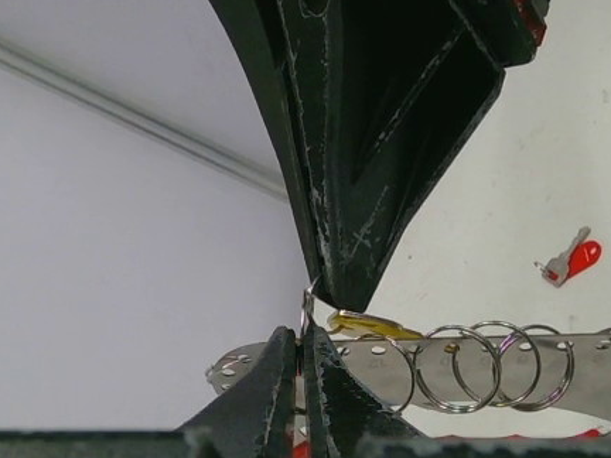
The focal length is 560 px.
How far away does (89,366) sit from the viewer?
709mm

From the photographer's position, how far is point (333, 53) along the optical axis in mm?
130

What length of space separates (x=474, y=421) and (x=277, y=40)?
16.46 inches

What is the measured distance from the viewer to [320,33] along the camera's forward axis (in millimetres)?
128

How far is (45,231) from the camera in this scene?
2.527ft

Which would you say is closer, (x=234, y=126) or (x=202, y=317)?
(x=202, y=317)

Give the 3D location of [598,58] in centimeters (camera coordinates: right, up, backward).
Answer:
(27.1, 15.7, -52.2)

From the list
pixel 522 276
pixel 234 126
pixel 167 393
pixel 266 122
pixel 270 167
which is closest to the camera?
pixel 266 122

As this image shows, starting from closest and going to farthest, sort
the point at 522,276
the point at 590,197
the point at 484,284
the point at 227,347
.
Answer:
the point at 590,197 → the point at 522,276 → the point at 484,284 → the point at 227,347

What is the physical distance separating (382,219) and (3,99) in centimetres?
85.4

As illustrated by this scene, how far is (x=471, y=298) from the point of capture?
0.539m

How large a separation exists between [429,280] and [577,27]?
0.975ft

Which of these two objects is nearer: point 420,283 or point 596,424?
point 596,424

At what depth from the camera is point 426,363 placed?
15.4 centimetres

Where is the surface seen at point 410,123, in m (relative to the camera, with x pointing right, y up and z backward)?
(0.029, 0.029, -0.155)

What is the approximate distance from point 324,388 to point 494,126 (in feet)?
1.934

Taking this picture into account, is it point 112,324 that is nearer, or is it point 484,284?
point 484,284

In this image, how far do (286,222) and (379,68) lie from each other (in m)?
0.855

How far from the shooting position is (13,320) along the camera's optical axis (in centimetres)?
69.1

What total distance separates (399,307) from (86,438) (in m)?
0.635

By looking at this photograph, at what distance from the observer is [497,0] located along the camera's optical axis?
14.1cm

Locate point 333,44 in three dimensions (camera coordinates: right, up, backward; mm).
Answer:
(6, 42, -129)

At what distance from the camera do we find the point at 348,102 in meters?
0.140
